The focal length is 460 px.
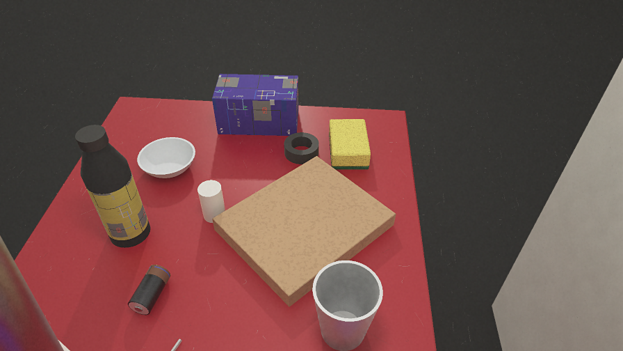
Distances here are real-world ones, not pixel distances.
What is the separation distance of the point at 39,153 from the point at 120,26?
0.967 meters

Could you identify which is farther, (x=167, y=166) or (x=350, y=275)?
(x=167, y=166)

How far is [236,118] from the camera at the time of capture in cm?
72.4

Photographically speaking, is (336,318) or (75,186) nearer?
(336,318)

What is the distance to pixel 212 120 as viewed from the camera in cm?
77.3

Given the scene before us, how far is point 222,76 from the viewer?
74.4 cm

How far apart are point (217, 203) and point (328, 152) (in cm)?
20.5

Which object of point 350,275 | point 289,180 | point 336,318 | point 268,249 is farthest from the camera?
point 289,180

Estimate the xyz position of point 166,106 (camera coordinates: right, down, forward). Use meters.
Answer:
(-0.250, -0.118, 0.800)

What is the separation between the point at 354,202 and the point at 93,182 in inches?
12.36

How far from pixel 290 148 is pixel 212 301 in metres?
0.260

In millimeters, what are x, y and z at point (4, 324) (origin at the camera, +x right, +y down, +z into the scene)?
(-150, 73, 227)

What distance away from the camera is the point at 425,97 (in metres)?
1.913

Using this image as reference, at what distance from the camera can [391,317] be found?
517 millimetres

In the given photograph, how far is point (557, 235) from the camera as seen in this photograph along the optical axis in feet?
2.918

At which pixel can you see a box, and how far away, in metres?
(302, 226), 0.579 metres

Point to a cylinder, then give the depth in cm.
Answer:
(211, 199), 58.2 cm

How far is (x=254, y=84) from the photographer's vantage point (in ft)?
2.385

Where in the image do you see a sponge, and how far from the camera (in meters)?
[349, 144], 0.684 meters

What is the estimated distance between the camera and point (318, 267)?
0.535 metres
